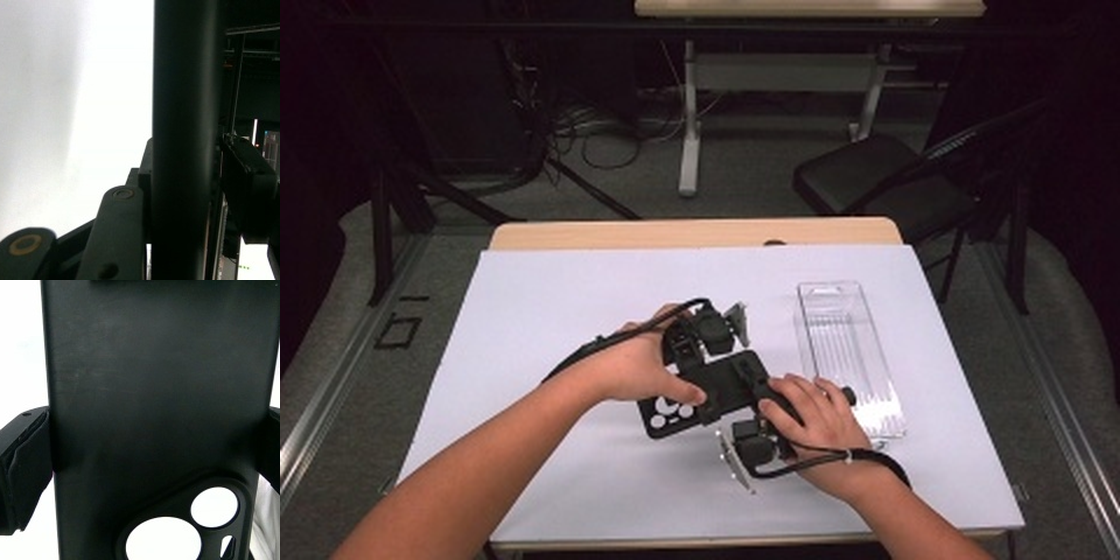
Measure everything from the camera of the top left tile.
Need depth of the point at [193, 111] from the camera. 1.9 in
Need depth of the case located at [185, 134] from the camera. 2.0 in
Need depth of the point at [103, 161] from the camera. 10.1 in
